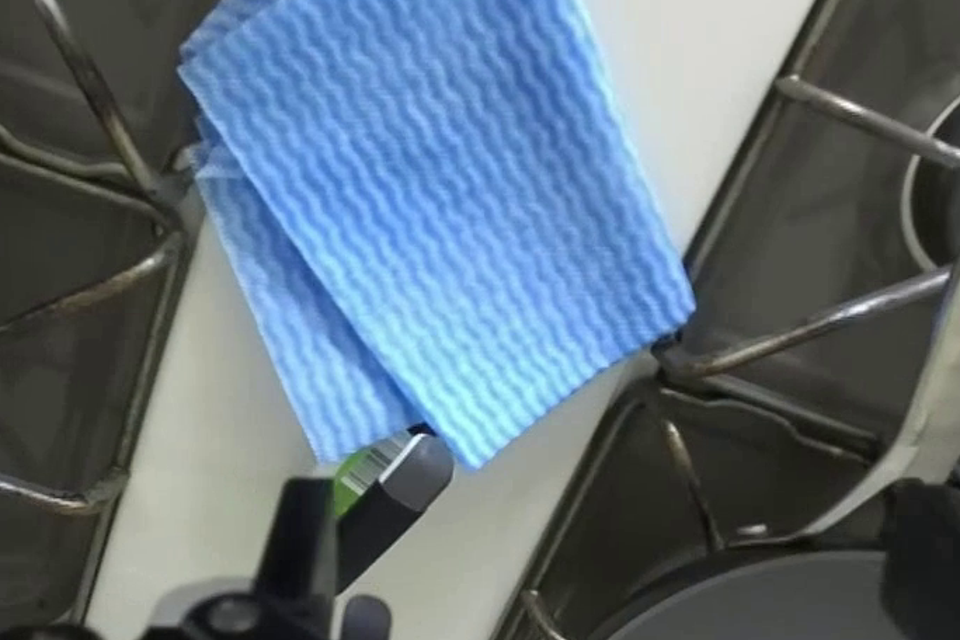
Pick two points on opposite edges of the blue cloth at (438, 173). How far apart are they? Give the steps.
Actual span ~ 13.9 cm
Edge pixels: (230, 254), (612, 107)
Span in the image = sqrt((612 - 230)**2 + (254 - 107)**2) = 409 px
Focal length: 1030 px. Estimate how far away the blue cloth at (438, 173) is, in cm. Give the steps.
Depth = focal length * actual span / span in the image = 1030 * 13.9 / 409 = 35.0 cm
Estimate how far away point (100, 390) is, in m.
0.40
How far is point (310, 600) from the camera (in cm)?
12.6
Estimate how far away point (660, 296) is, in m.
0.37
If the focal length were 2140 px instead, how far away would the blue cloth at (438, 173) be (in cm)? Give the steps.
Depth = focal length * actual span / span in the image = 2140 * 13.9 / 409 = 72.7 cm
